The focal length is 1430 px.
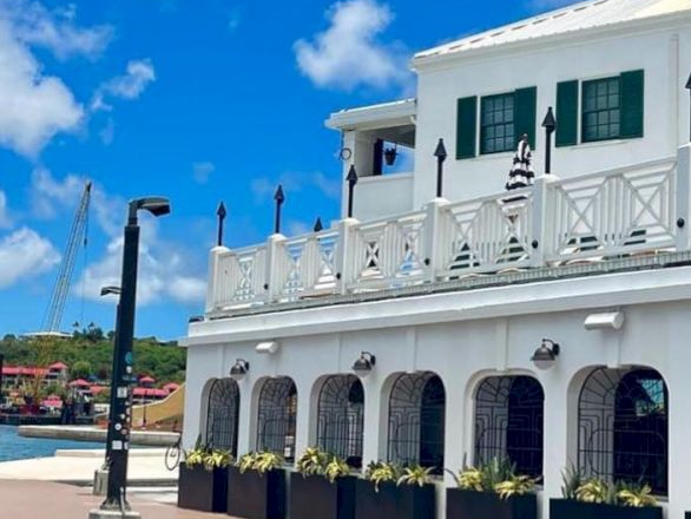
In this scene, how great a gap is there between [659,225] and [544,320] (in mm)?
1905

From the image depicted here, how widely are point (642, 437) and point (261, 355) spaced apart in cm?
802

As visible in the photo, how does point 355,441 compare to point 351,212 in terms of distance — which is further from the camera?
point 351,212

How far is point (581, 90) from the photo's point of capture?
867 inches

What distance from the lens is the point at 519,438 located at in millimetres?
17517

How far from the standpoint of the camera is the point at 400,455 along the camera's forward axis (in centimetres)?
1944

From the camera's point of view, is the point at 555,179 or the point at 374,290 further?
the point at 374,290

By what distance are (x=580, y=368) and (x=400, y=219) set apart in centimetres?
462

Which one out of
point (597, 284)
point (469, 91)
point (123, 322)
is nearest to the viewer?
point (597, 284)

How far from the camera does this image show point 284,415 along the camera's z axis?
23279 millimetres

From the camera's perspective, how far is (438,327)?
18.1 m

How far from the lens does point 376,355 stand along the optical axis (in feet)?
63.8

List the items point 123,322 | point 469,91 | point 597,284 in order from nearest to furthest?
point 597,284, point 123,322, point 469,91

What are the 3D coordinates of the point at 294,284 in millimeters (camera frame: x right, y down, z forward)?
(-788, 389, 22336)

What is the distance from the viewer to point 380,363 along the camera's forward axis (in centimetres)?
1933

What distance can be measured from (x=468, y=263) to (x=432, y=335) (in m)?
1.04

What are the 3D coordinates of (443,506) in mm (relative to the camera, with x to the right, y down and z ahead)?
(1234, 3079, 17981)

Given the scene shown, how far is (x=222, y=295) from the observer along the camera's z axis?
24.3 m

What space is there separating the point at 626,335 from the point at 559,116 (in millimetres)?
7899

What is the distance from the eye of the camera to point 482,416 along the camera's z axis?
17.8 m

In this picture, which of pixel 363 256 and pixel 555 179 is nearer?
pixel 555 179

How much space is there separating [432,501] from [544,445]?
2244mm

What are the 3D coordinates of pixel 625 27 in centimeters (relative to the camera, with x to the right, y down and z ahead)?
(427, -354, 2152)
